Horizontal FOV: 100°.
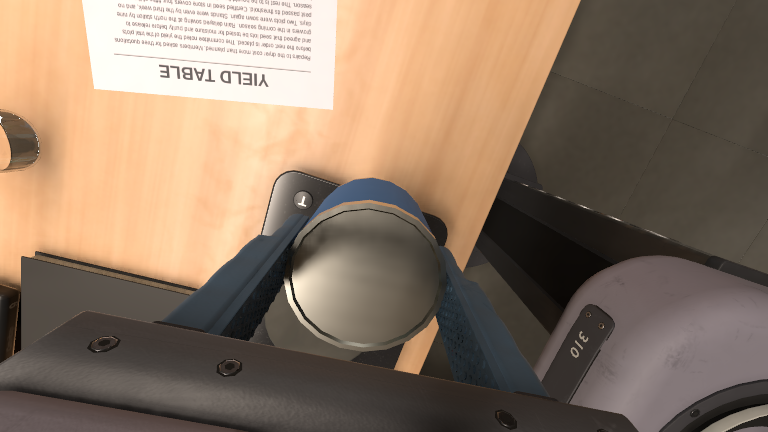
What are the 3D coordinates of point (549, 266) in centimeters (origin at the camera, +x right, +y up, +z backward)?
(30.5, -9.3, -59.6)

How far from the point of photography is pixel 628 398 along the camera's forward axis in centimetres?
18.3

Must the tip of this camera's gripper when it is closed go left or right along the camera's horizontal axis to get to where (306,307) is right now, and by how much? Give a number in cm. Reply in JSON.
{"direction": "left", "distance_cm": 3.0}

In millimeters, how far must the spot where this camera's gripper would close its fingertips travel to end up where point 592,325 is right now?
155

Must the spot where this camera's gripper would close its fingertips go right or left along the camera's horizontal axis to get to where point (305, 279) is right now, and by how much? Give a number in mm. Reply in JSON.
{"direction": "left", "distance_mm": 29}

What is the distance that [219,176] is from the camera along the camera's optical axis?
307 millimetres

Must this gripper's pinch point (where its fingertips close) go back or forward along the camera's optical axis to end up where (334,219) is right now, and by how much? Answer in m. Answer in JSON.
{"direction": "back", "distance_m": 0.054}

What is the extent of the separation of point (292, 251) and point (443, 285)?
76mm

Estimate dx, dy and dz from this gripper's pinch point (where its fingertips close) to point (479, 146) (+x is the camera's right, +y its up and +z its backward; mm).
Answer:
(100, 86, -98)

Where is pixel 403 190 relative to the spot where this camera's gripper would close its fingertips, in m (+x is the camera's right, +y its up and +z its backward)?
(0.023, 0.038, -0.013)

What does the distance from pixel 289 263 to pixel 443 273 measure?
0.248ft

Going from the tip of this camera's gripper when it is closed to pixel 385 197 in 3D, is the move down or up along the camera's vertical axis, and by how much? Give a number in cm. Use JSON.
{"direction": "up", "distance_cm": 3.0}

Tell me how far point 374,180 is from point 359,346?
103mm

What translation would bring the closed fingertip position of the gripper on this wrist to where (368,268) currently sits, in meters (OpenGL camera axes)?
(0.002, -0.006, 0.047)

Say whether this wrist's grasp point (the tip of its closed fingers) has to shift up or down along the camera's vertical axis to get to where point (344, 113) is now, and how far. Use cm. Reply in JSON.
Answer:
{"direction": "up", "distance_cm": 11.4}

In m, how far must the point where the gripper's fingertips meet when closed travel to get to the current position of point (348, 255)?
0.05

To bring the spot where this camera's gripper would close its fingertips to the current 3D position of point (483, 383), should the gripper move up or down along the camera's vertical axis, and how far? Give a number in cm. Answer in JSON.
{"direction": "down", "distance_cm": 3.4}

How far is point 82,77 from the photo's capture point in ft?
0.93

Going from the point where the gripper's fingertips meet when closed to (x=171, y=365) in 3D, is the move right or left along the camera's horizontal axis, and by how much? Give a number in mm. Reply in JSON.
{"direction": "left", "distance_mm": 31}

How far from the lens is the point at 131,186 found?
308 mm
